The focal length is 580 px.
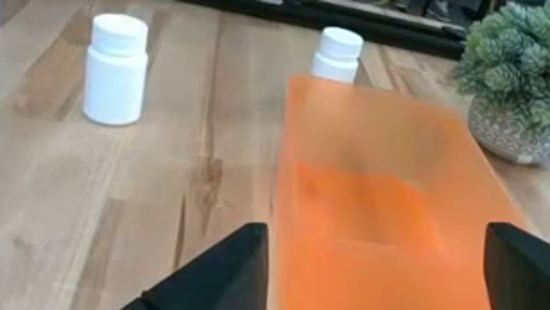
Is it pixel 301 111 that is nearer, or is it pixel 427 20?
pixel 301 111

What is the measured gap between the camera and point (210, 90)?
522mm

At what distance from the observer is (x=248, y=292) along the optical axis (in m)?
0.085

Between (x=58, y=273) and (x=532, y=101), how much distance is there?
1.210 ft

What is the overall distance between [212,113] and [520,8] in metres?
0.278

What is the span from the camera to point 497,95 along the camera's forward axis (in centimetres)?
47.7

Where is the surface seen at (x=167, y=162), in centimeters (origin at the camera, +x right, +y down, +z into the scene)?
(-7.3, 0.5, 41.4)

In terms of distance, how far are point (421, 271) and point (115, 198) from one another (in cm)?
19.4

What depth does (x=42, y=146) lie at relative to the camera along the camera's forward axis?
39.8 cm

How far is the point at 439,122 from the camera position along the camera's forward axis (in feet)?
1.375

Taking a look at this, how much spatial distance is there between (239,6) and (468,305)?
0.525 metres

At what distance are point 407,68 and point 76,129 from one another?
41.4 cm

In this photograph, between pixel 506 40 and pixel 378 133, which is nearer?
pixel 378 133

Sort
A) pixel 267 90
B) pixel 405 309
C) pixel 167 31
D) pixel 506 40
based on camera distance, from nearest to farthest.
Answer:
pixel 405 309
pixel 506 40
pixel 267 90
pixel 167 31

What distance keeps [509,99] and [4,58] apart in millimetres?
414

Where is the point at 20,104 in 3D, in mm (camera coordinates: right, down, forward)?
(-180, -36, 434)

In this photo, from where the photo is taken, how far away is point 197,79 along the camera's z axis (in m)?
0.538

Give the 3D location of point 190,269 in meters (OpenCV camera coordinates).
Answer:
(-0.012, 0.017, 0.086)

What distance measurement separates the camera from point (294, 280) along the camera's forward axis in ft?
0.949

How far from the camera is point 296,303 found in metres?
0.296

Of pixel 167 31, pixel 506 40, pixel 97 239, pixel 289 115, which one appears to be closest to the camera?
pixel 97 239

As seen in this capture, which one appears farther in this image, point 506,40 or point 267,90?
point 267,90

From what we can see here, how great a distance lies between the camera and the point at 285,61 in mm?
622
